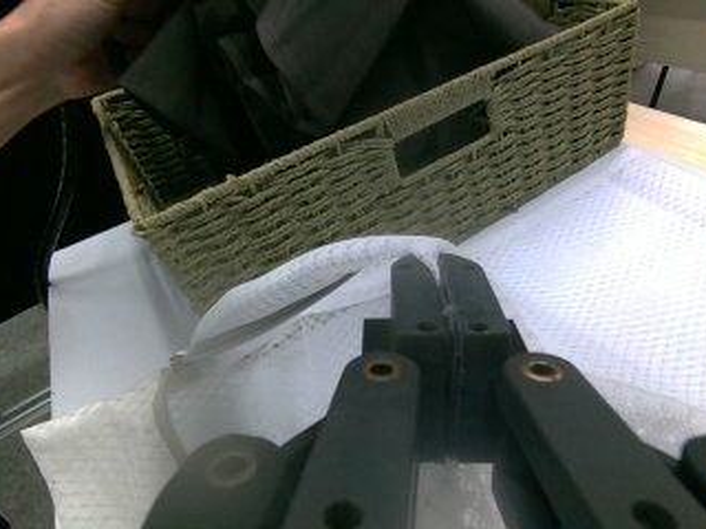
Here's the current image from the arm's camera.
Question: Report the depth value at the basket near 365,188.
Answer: Approximately 30.4 cm

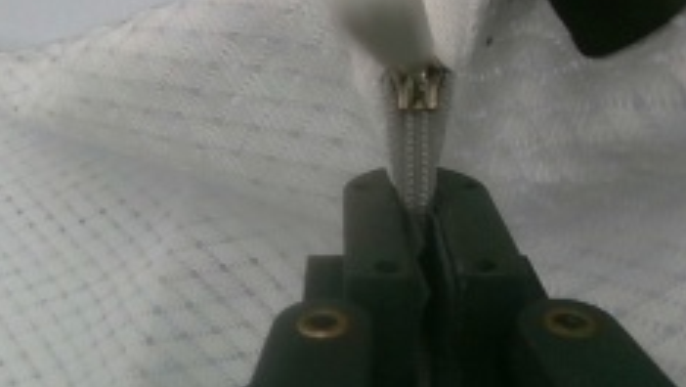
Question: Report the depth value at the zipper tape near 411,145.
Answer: Approximately 10.4 cm

